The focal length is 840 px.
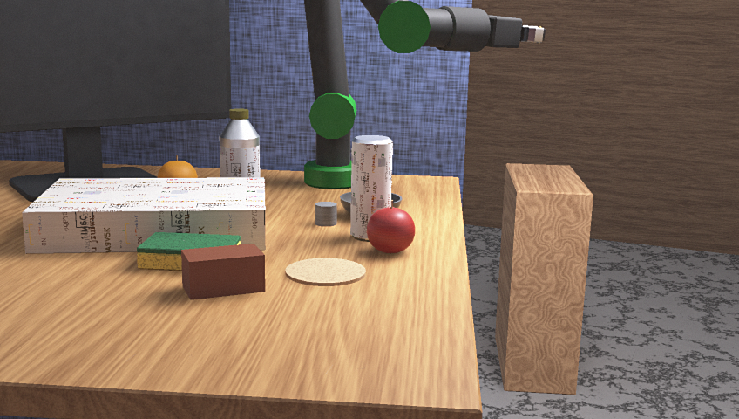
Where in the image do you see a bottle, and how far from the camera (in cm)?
(239, 147), 130.4 cm

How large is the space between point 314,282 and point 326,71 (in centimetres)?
54.2

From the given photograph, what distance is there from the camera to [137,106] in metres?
1.40

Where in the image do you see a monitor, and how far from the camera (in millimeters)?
[109, 73], 1367 millimeters

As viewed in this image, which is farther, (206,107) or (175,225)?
(206,107)

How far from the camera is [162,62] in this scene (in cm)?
141.3

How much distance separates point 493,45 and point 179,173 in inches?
20.69

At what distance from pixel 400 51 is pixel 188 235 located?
16.66 inches

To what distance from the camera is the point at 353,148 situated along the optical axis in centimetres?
108.6

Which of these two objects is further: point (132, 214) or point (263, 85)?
point (263, 85)

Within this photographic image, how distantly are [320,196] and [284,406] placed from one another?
27.85 inches

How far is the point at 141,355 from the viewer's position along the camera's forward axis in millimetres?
738

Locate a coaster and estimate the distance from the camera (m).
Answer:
(325, 271), 0.964 m

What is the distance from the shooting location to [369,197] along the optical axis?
1085 millimetres

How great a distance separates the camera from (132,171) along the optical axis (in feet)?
4.80

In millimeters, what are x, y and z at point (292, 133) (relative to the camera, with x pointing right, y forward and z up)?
(-145, 1576, 141)

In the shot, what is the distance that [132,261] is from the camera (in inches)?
39.37

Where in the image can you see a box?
(141, 212)

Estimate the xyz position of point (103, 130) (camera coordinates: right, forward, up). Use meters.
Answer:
(-0.509, 1.605, 0.151)

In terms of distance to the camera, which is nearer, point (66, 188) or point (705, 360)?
point (66, 188)

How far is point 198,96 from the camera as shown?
146.2 cm
